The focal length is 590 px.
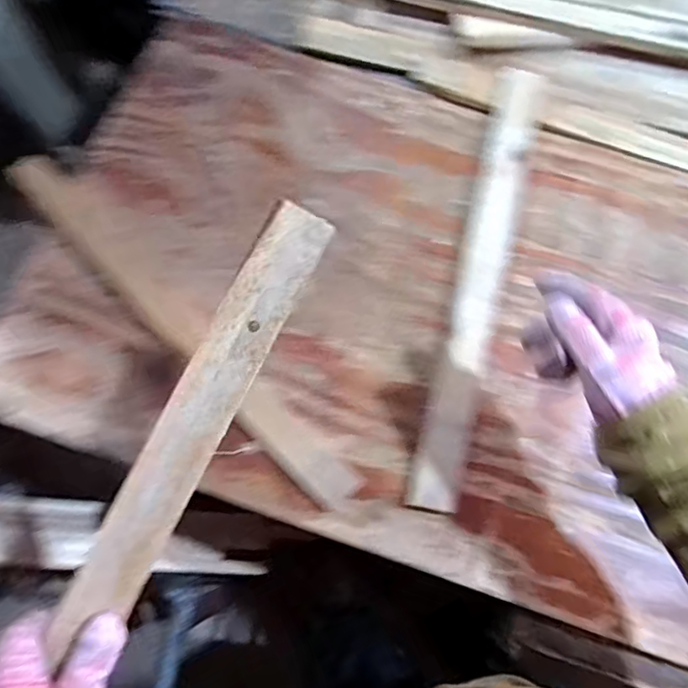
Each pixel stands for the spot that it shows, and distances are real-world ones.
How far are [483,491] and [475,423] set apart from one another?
0.07m

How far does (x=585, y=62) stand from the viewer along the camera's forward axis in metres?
0.66

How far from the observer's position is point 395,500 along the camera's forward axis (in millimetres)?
559

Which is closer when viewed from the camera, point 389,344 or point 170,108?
point 389,344

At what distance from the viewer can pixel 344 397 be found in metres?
0.60

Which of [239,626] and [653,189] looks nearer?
[653,189]

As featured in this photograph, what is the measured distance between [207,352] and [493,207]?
15.17 inches

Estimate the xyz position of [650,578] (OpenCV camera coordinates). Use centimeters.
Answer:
(28.3, 21.7, 51.6)

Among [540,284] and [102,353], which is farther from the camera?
[102,353]

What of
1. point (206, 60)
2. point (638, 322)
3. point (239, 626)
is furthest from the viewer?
point (239, 626)

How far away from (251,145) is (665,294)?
49.1 cm

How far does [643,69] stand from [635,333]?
1.531 feet

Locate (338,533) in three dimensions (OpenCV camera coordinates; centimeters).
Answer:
(-0.3, 18.0, 55.9)

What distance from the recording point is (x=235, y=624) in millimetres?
1205

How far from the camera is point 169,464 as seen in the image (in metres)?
0.38

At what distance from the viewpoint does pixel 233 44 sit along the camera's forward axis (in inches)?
28.18

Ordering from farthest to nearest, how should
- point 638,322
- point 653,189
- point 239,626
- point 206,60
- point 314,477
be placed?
point 239,626 > point 206,60 > point 653,189 > point 314,477 > point 638,322

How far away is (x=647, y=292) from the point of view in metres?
0.60

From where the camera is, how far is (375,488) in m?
0.56

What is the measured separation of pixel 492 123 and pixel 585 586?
491 millimetres

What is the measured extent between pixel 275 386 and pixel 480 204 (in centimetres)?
29.4

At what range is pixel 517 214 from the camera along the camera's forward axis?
636 millimetres

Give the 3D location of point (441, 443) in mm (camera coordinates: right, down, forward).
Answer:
(96, 97, 564)
